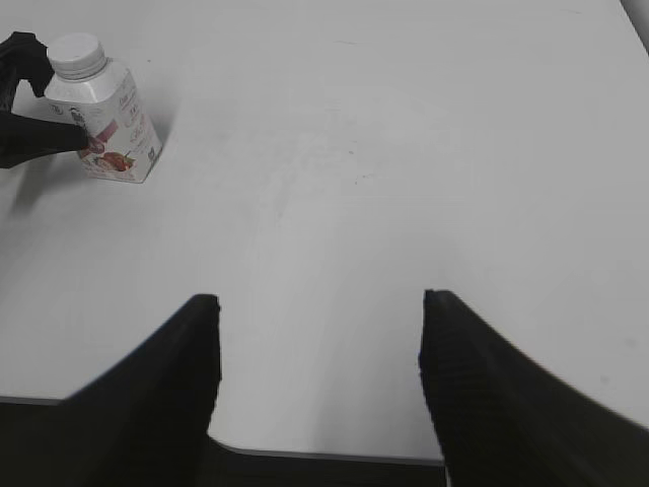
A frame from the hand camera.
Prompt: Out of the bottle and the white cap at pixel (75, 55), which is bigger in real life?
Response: the bottle

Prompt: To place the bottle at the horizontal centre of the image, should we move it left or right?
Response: right

